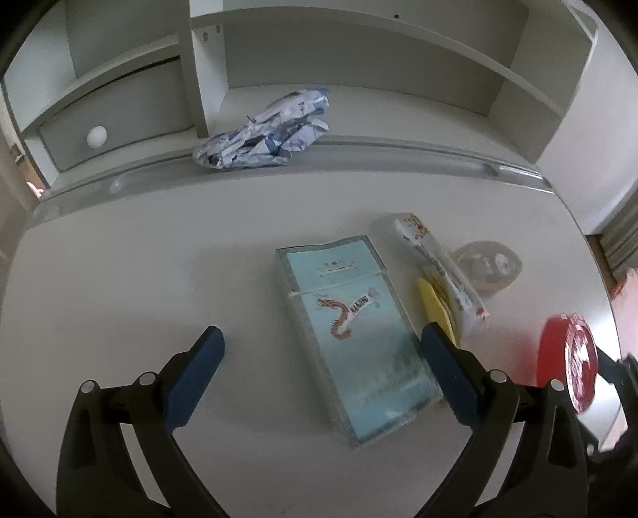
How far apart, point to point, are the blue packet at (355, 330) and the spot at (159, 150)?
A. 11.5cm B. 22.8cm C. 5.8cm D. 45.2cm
B
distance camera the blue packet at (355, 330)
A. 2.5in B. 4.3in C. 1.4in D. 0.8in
B
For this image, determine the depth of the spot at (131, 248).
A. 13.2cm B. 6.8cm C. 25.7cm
A
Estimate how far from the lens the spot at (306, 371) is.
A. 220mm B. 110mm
B
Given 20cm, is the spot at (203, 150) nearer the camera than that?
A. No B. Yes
B
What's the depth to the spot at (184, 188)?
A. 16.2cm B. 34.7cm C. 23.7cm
A
